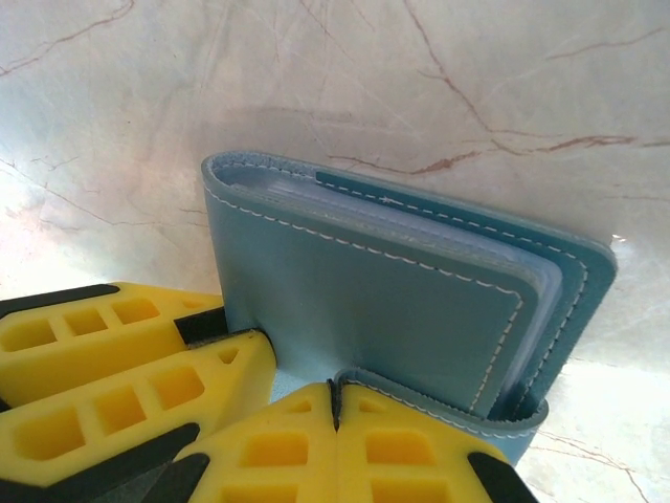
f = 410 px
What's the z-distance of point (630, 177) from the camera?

0.065 m

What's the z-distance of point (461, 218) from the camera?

0.077 m

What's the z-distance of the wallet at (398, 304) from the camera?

0.078 m

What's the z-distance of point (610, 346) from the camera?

0.083 m

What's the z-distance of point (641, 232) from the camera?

0.068 m

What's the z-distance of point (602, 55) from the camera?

0.058 m

